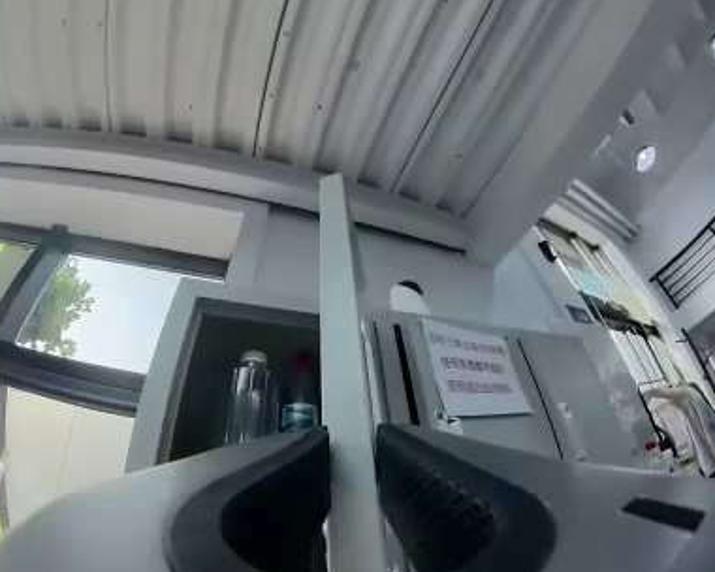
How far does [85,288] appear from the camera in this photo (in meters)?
0.956

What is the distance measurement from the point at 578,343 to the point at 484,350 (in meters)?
0.387

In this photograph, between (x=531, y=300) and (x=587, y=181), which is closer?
(x=531, y=300)

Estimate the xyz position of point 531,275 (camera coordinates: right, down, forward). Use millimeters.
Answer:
(1216, -77, 1823)

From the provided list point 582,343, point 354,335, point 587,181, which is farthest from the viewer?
point 587,181

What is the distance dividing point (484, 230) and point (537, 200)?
321mm

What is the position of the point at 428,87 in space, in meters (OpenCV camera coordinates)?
(0.313, -0.871, 1.090)

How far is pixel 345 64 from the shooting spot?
38.96 inches

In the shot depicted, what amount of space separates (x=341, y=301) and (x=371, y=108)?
1296mm

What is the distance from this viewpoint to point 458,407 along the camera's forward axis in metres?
0.349

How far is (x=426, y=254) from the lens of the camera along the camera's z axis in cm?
147.7

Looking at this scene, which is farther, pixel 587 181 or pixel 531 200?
pixel 587 181

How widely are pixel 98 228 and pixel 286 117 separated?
3.379 ft

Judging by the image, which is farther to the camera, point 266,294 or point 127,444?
point 127,444

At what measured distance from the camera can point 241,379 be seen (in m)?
0.369

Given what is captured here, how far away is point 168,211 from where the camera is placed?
41.79 inches

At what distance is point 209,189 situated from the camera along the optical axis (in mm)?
1121

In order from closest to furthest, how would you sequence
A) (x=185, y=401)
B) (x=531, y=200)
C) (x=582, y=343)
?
(x=185, y=401)
(x=582, y=343)
(x=531, y=200)

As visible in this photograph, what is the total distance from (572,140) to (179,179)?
1744mm

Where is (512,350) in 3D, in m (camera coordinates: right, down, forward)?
(0.301, 0.124, 0.505)

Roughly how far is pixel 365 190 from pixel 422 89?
0.545 meters

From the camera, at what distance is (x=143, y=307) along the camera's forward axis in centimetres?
102.7

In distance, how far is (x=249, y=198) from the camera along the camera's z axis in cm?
119.2
